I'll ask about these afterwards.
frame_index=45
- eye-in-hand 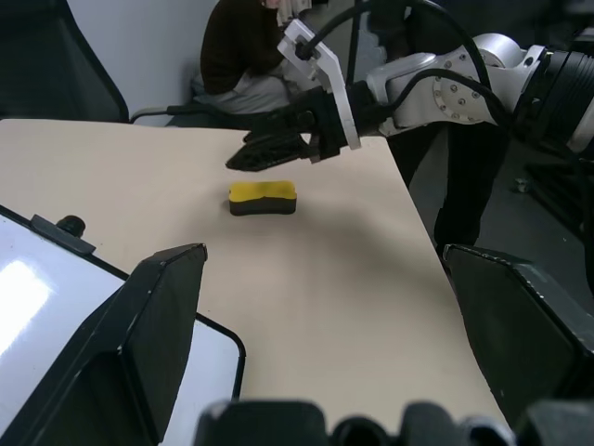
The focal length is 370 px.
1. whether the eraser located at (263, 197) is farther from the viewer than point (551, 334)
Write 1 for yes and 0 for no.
1
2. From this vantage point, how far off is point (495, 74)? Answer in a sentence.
From where the picture was taken, point (495, 74) is about 28.0 cm away.
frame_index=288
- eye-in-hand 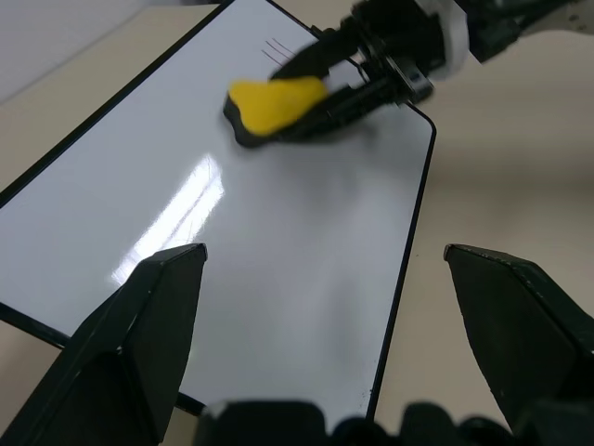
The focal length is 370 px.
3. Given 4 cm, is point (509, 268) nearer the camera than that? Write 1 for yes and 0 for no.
0
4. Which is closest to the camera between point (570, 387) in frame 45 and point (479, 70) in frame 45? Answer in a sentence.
Out of point (570, 387) in frame 45 and point (479, 70) in frame 45, closest to the camera is point (570, 387) in frame 45.
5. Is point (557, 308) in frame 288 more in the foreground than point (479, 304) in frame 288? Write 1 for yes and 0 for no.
1
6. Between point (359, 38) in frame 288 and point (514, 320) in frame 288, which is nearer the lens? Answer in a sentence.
Point (514, 320) in frame 288 and point (359, 38) in frame 288 differ in depth, and the closer of them is point (514, 320) in frame 288.
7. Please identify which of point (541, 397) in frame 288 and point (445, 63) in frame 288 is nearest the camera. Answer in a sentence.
Comparing how far point (541, 397) in frame 288 and point (445, 63) in frame 288 are from the camera, the nearer is point (541, 397) in frame 288.
